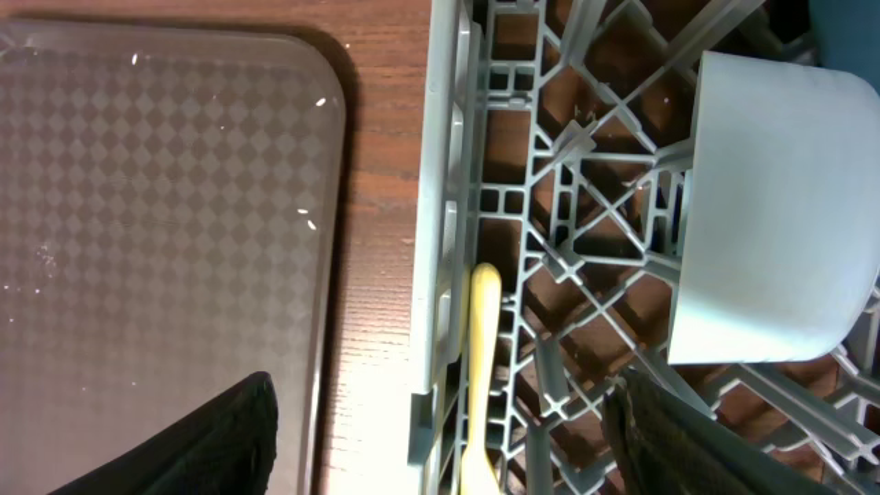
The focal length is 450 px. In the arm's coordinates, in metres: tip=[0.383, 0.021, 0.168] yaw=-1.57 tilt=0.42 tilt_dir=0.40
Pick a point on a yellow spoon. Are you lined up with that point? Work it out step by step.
Yellow spoon: pixel (477, 475)
Where the gripper would land: (484, 298)
Offset right in the image: about -0.003 m
Offset up in the image: about -0.107 m
Image right, in the arm's axes = (cos(yaw), sin(yaw)) = (cos(-1.57), sin(-1.57)) = (0.001, -1.000)
Image up, in the arm's axes = (-sin(yaw), cos(yaw)) = (1.000, 0.001)
Move = offset right * image right + offset up * image up = -0.003 * (0.001, -1.000) + (-0.107) * (1.000, 0.001) = (-0.107, 0.003) m
Target = tip + move = (0.383, 0.021) + (-0.107, 0.003) = (0.276, 0.024) m
Distance to move = sqrt((-0.107)^2 + 0.003^2) = 0.107 m
Lined up (within 0.02 m)? 0.107 >= 0.02, so no
